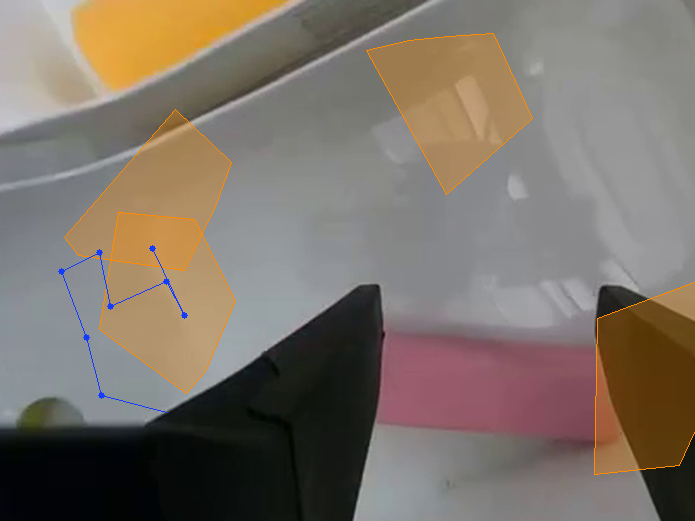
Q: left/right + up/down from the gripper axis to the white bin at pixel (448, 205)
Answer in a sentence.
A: Shift 0.5 centimeters left and 0.1 centimeters up.
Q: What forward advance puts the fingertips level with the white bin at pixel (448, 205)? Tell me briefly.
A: 6.6 centimeters ahead.
